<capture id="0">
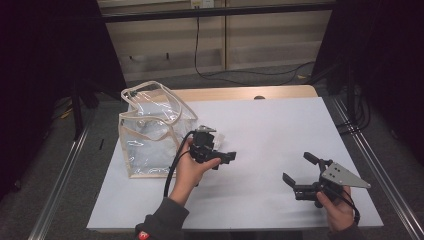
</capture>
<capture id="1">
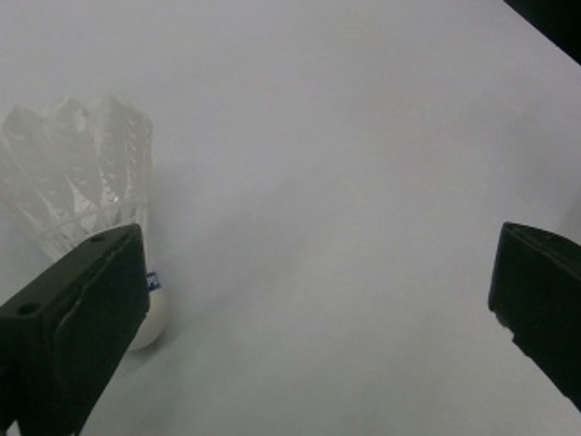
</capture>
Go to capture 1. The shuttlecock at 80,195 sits 12cm from the camera.
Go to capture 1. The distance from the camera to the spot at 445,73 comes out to 30cm.
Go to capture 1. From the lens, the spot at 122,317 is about 8cm away.
